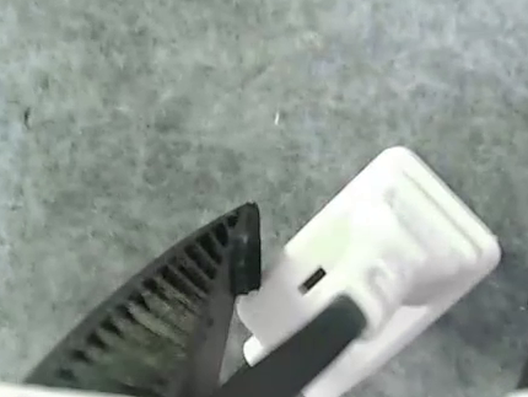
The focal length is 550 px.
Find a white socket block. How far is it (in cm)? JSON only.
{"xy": [397, 243], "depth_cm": 10.6}
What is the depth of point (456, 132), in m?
0.120
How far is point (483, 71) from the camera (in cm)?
11.8
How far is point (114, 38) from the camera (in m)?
0.138
